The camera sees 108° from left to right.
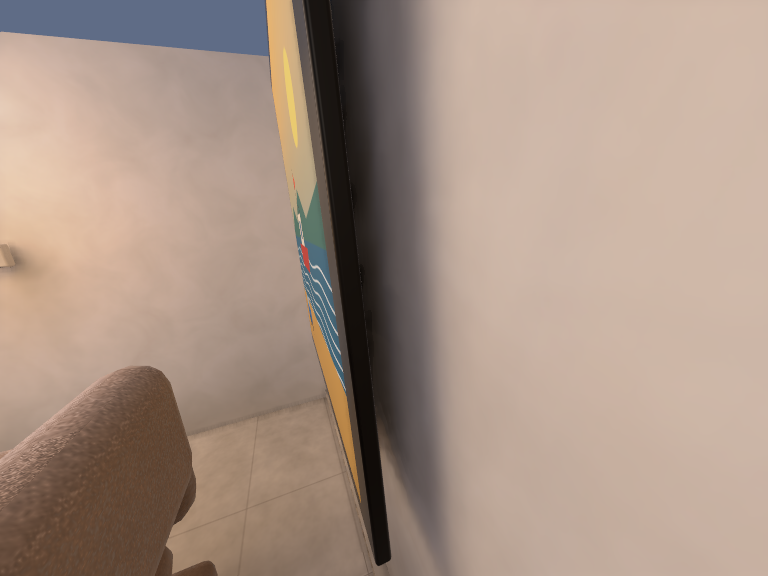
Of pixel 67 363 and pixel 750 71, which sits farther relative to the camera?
pixel 67 363

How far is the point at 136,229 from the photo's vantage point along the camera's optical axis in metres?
1.950

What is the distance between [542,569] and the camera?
0.968 feet

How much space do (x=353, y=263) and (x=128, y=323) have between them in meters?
2.480

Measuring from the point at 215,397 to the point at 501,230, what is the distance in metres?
2.778

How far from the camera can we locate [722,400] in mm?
145

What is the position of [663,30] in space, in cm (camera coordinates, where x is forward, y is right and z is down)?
(14.3, 14.5, -13.3)

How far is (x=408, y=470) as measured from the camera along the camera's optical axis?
701mm

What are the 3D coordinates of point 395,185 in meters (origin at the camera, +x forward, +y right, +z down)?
(0.491, 0.020, -0.182)

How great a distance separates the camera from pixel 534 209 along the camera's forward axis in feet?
0.762

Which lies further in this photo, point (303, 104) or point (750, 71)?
point (303, 104)

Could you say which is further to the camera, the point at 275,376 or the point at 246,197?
the point at 275,376

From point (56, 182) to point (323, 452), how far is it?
2.522 m

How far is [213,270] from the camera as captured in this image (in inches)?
85.10

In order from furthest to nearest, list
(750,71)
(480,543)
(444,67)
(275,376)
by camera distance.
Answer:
(275,376), (480,543), (444,67), (750,71)

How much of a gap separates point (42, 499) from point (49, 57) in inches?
99.08

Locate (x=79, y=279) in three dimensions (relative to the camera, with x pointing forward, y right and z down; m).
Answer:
(1.898, -2.091, -0.058)

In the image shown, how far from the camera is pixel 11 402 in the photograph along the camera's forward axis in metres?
1.904

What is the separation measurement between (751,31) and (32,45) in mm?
2977

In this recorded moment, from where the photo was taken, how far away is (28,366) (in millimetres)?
1897

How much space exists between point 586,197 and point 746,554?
21.5 cm

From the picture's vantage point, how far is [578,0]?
177 mm

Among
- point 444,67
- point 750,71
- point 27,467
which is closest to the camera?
point 750,71
